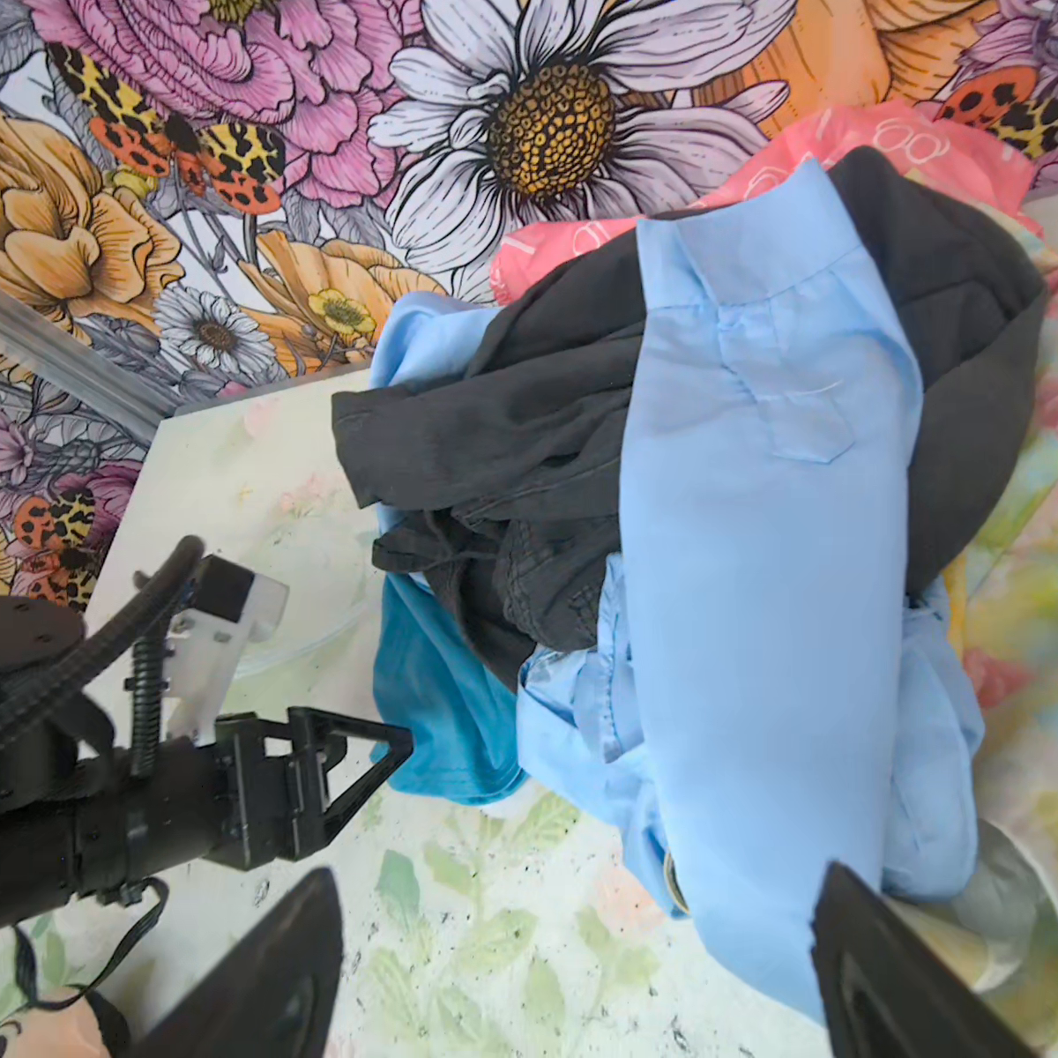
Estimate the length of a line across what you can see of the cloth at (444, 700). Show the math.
Physical size ≈ 14.2 cm
Edges: (426, 590), (461, 803)
Apparent size = √((461 − 426)² + (803 − 590)²) = 216 px
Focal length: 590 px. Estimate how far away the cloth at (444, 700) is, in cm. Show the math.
Distance from the camera = focal length × physical size ÷ apparent size = 590 × 14.2 ÷ 216 = 38.8 cm
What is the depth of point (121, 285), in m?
0.607
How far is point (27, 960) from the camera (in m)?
0.453
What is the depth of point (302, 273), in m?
0.569
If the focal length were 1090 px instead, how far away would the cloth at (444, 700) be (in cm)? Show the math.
Distance from the camera = focal length × physical size ÷ apparent size = 1090 × 14.2 ÷ 216 = 71.7 cm
